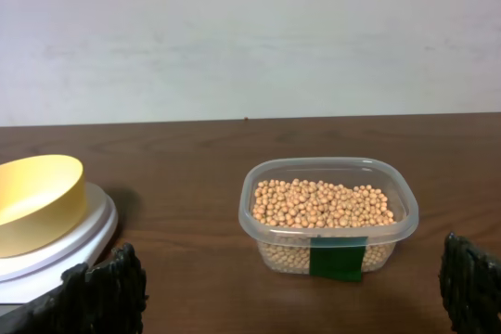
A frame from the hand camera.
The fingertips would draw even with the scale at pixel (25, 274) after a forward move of 132 mm.
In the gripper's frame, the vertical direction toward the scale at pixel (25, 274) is down.
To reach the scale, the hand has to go left.
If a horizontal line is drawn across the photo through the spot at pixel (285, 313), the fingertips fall above it.
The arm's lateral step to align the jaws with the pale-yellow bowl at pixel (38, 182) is 273 mm to the left.
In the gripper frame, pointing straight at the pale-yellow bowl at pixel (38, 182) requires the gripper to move down.
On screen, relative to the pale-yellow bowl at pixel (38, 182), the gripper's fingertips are lower.
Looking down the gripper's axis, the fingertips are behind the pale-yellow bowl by 219 mm.
